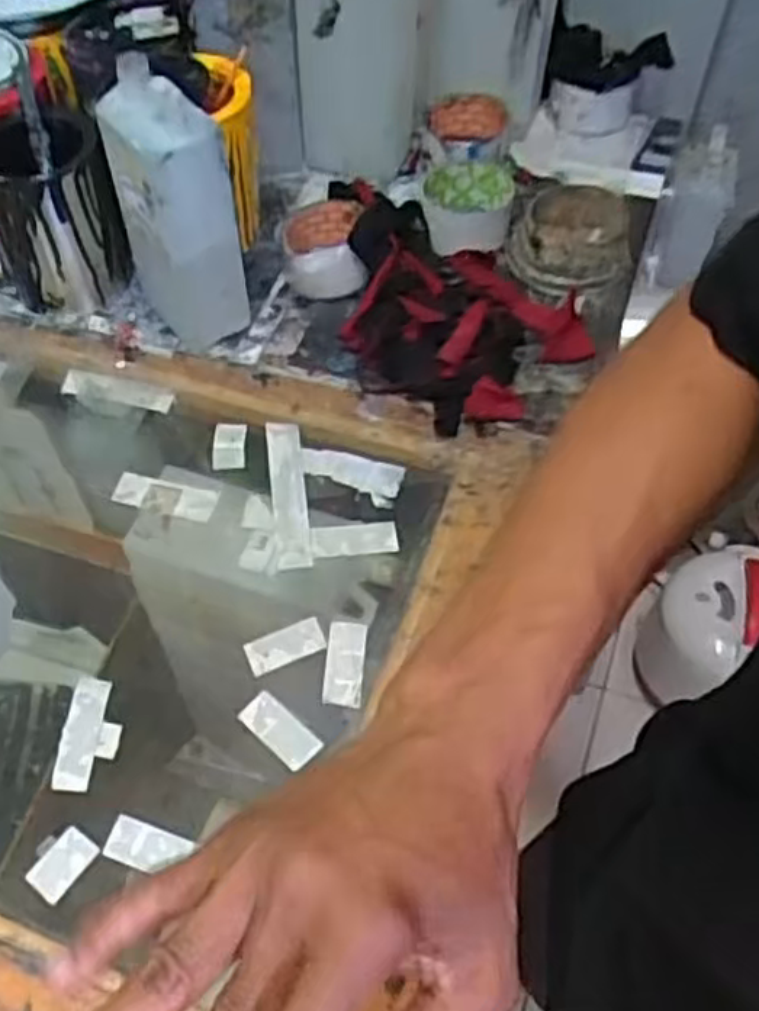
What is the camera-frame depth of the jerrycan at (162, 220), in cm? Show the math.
Edge pixels: (134, 53), (209, 349)
True size across the view ≈ 24.5 cm
Size in pixels = sqrt((209 - 134)^2 + (349 - 53)^2) = 305 px
Focal length ≈ 950 px
Distance = focal length * true size / size in pixels = 950 * 24.5 / 305 = 76.3 cm
